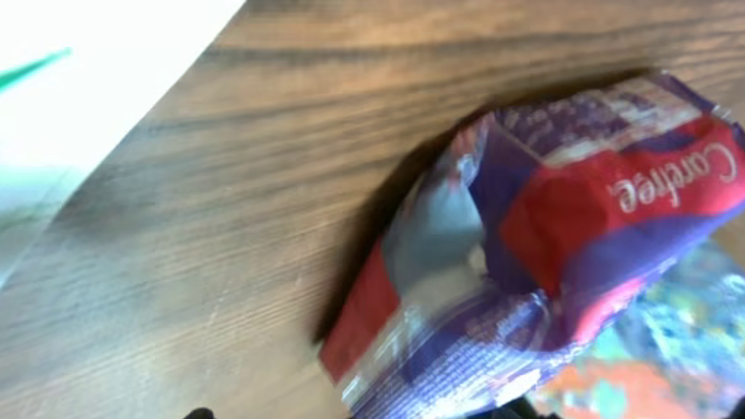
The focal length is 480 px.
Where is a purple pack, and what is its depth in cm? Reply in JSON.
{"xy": [584, 182], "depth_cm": 11.3}
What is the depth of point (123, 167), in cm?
7.5
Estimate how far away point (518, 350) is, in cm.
11.5
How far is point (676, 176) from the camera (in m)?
0.126
